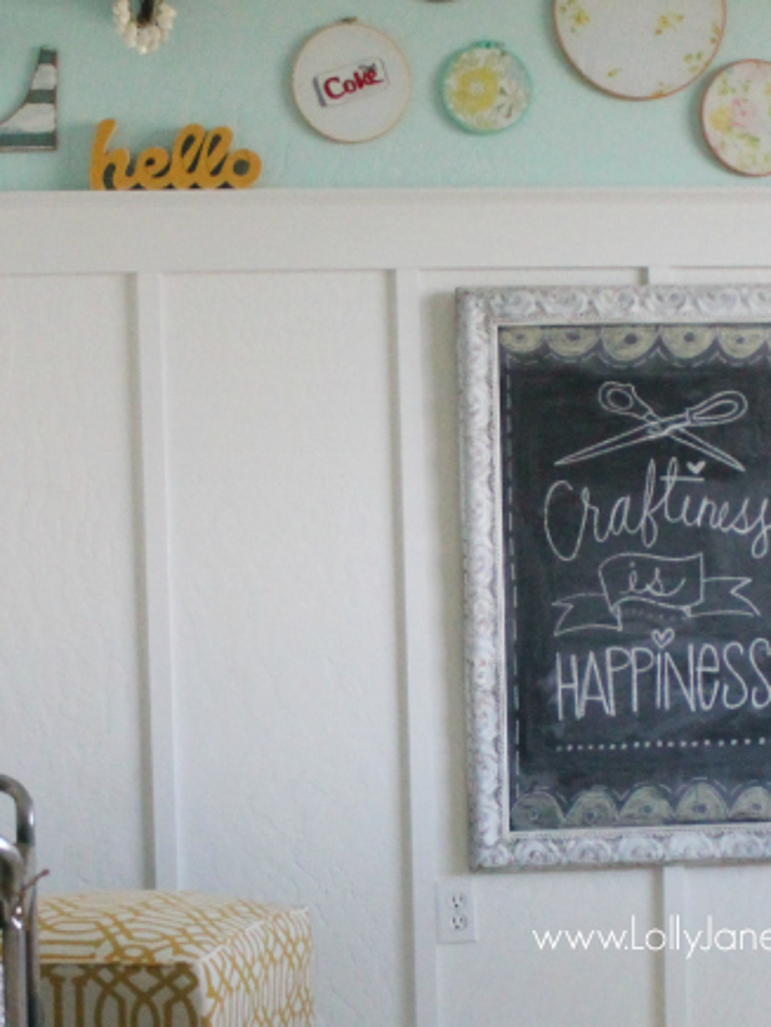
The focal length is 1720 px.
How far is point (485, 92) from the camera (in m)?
3.203
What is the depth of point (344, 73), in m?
3.176
